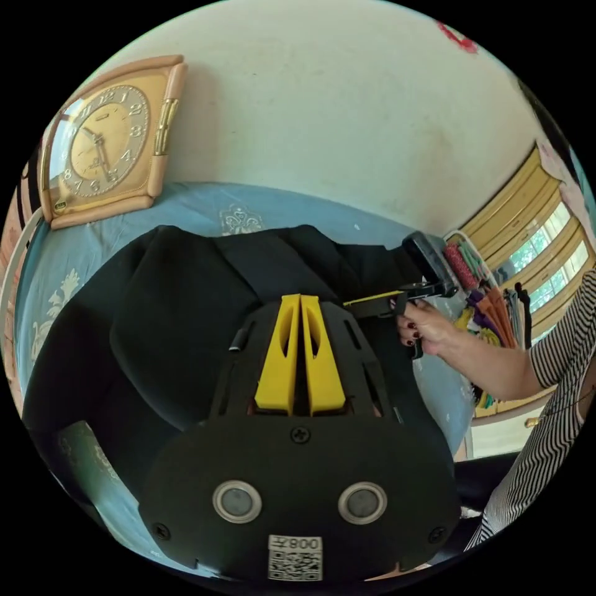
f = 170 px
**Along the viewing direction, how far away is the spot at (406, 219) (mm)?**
852 mm

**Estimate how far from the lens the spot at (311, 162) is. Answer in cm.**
43.8 cm

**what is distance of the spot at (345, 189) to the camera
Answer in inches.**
22.5 in

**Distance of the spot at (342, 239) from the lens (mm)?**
476 mm

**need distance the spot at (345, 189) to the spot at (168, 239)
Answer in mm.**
629 mm

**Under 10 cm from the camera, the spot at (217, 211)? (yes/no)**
No

